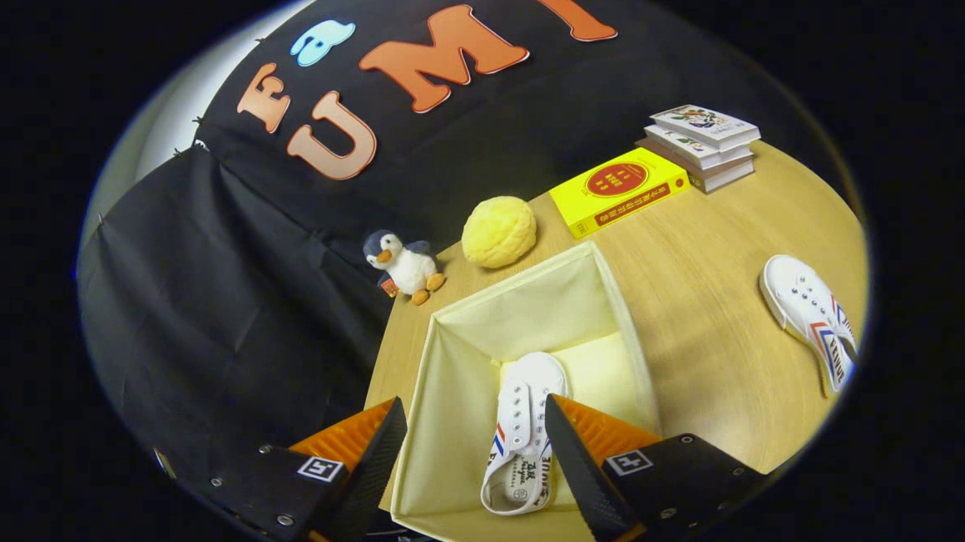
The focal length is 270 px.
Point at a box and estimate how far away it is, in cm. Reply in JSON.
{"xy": [552, 310], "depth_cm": 27.6}
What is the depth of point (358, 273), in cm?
102.8
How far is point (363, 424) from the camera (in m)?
0.109
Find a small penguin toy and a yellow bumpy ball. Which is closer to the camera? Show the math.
Small penguin toy: pixel (408, 266), depth ≈ 66.1 cm
Yellow bumpy ball: pixel (501, 223), depth ≈ 49.8 cm
Depths: 49.8 < 66.1
Closer to the camera: yellow bumpy ball
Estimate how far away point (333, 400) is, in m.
0.820
